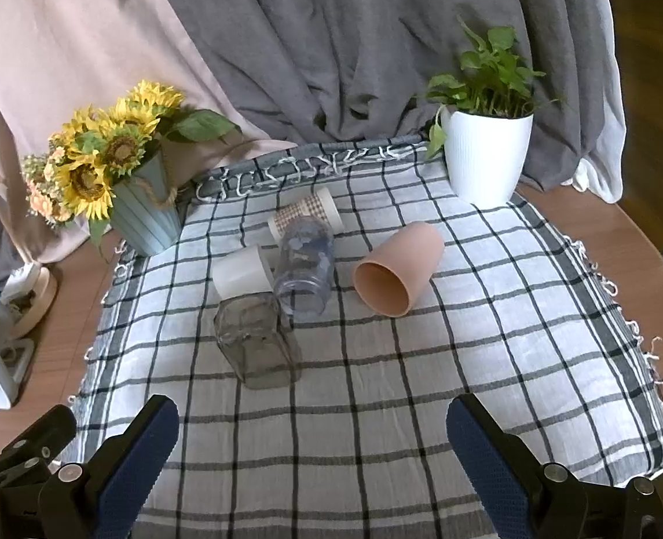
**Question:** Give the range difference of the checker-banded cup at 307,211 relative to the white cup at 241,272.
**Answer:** about 63 millimetres

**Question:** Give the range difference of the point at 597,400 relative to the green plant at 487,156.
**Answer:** about -173 millimetres

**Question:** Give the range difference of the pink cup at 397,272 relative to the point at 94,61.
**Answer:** about -84 millimetres

